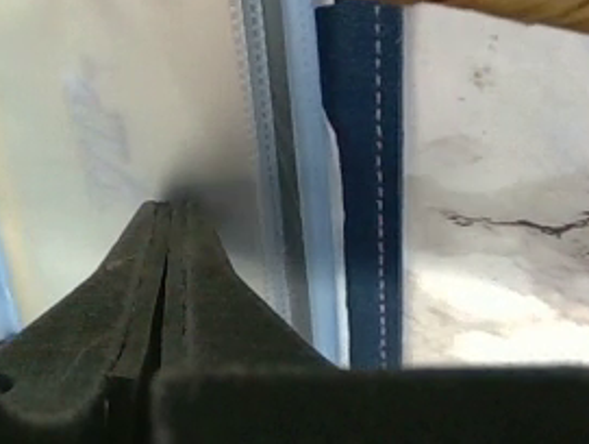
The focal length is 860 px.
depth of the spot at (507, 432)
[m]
Around 0.034 m
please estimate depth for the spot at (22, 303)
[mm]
Around 179 mm
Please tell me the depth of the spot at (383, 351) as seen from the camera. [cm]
Around 17.0 cm
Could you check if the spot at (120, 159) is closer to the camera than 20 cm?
Yes
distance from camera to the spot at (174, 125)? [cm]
Around 14.3 cm
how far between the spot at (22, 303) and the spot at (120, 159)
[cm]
Around 4.9 cm
